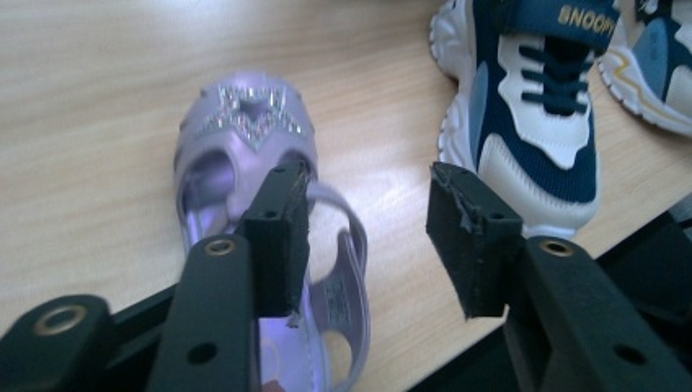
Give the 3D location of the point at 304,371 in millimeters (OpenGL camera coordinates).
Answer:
(-17, -73, -147)

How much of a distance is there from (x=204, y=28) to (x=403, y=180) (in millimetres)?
173

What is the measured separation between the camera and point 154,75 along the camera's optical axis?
216mm

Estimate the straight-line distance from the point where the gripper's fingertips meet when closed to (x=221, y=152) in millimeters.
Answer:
69

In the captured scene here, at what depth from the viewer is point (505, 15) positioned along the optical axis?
0.200 metres

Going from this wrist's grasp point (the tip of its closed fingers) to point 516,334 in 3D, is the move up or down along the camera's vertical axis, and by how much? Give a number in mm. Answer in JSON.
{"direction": "down", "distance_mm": 34}

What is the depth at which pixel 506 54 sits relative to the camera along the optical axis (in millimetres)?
205

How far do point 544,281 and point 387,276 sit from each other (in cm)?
12.9

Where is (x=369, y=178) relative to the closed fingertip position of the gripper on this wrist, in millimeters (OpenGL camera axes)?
(10, 6, -109)

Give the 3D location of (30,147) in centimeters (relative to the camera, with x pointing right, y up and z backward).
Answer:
(-16.0, 2.4, -17.8)

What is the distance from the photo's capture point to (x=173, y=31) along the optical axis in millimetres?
237

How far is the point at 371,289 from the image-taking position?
18.4 centimetres

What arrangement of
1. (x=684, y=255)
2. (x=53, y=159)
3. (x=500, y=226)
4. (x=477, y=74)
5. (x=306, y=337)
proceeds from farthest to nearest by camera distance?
(x=684, y=255)
(x=477, y=74)
(x=53, y=159)
(x=306, y=337)
(x=500, y=226)

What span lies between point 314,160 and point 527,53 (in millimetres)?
138

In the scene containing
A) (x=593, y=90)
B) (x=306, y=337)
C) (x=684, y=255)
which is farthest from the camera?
(x=593, y=90)

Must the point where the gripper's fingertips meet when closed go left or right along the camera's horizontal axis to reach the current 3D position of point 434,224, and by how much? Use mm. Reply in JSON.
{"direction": "right", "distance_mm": 24}

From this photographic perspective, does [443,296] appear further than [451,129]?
No

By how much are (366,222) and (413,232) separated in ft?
0.094

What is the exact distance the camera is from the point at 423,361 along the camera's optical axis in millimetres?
172

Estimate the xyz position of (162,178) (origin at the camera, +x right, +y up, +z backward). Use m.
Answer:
(-0.097, 0.009, -0.186)

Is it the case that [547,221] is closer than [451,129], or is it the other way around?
[547,221]

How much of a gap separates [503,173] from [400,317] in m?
0.094

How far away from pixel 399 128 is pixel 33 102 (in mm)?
212

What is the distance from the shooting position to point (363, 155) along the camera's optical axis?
0.734 ft

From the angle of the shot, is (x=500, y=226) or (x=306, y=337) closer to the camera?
(x=500, y=226)

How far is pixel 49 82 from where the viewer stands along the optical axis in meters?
0.198

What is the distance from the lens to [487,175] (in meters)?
0.200
